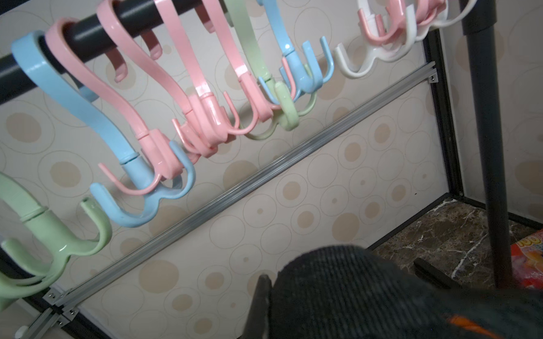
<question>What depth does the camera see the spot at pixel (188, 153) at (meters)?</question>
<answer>0.161 m</answer>
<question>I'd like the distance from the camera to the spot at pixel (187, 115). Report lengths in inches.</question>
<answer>6.1 in</answer>
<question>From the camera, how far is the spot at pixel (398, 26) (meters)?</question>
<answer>0.177 m</answer>
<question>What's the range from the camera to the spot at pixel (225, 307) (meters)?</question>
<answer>0.667 m</answer>
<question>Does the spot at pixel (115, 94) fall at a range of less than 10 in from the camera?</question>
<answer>yes</answer>
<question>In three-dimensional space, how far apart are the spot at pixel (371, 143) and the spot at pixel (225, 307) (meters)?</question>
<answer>0.685 m</answer>
